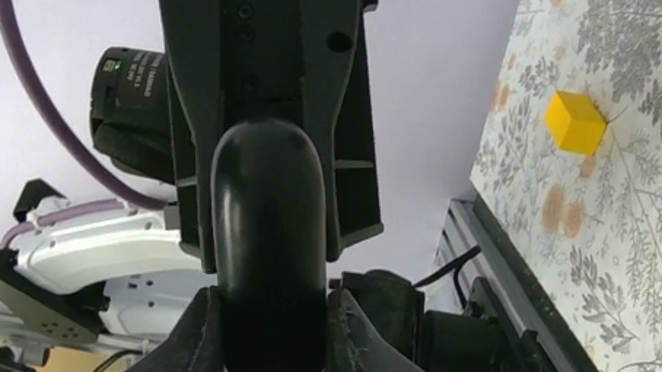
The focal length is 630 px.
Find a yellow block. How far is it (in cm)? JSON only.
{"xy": [576, 121], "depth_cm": 42.9}
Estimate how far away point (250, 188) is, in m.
0.12
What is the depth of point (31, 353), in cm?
93.0
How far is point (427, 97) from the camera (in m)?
0.77
